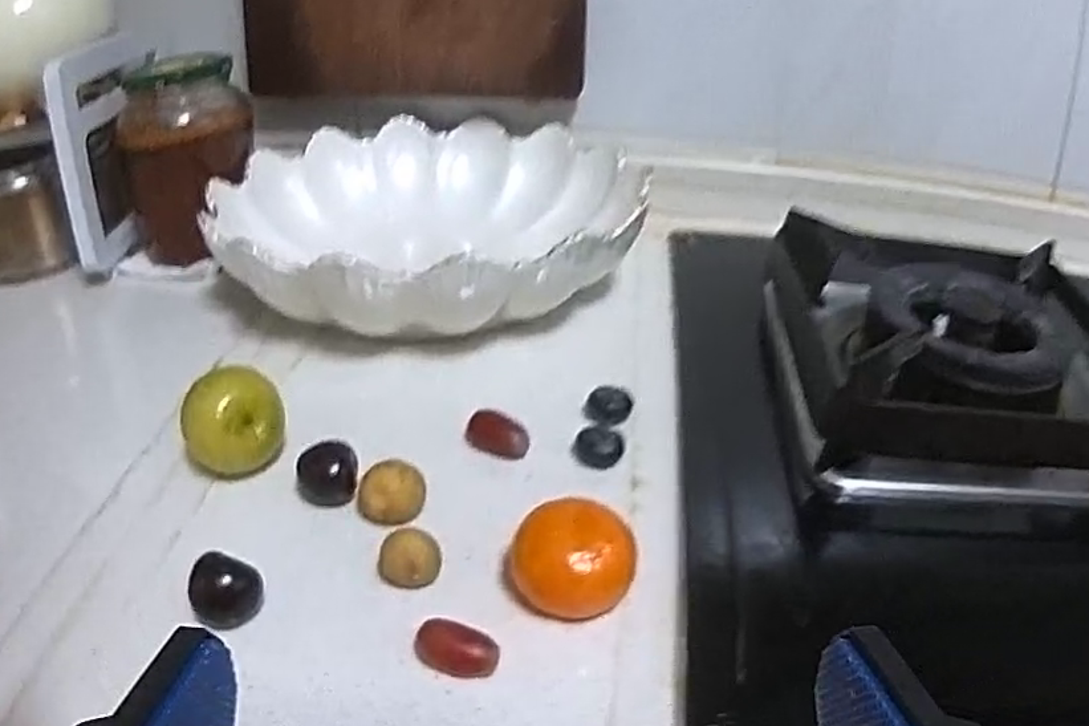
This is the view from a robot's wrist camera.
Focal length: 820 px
Is the orange seen at [569, 556]'s width under 3 cm? Return JSON. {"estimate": false}
Which is at less depth: the white scalloped bowl seen at [399, 232] or the orange seen at [569, 556]? Return JSON. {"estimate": "orange"}
